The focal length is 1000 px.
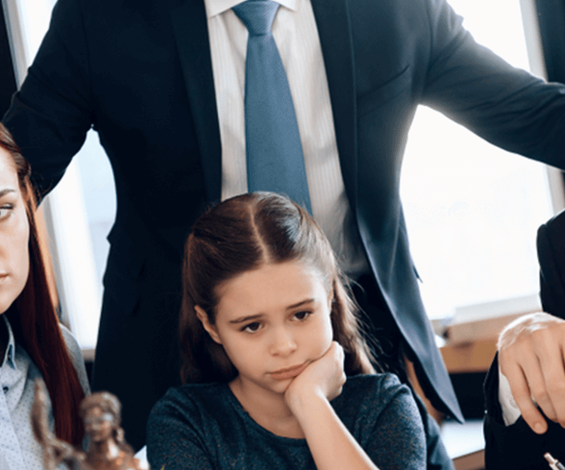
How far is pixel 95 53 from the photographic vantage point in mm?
1833

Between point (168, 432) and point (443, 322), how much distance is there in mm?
1921

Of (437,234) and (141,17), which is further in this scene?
(437,234)

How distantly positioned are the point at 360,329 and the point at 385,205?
9.2 inches

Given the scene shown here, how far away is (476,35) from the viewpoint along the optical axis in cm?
329

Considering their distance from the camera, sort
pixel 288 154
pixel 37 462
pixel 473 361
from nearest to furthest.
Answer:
pixel 37 462
pixel 288 154
pixel 473 361

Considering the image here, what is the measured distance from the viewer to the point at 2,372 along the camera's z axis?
1529 mm

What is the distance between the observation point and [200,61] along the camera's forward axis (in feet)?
5.95

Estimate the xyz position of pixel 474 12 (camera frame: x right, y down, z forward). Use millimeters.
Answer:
(647, -752, 3311)

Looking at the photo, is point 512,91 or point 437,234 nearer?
point 512,91

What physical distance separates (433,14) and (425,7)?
2 centimetres

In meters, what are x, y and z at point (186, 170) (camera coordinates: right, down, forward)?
(-0.17, -0.12, 1.83)

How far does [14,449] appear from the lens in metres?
1.46

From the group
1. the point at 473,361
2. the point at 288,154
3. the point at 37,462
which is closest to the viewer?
the point at 37,462

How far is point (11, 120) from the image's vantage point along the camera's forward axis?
6.15 ft

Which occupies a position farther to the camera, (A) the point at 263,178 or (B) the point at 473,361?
(B) the point at 473,361

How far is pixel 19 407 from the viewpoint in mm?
1527

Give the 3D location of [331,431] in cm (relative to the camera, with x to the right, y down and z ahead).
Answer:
(8, 30, 158)

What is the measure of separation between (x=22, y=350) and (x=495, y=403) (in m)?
0.73

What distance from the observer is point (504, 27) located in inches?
127

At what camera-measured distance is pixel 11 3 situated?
4.89 metres

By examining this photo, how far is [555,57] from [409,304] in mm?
1324

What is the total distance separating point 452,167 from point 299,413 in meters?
2.06
